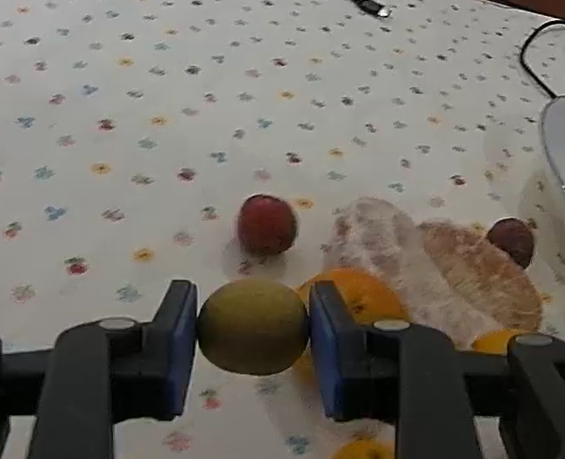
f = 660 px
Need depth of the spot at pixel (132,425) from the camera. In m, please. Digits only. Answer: 0.186
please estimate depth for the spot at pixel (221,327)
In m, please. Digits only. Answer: 0.135
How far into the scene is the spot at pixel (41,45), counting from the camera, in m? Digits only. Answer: 0.316
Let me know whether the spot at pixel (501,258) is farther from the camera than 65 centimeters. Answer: No.
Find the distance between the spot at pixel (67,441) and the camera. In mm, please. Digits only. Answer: 71
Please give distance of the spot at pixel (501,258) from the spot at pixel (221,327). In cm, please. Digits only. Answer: 16.3
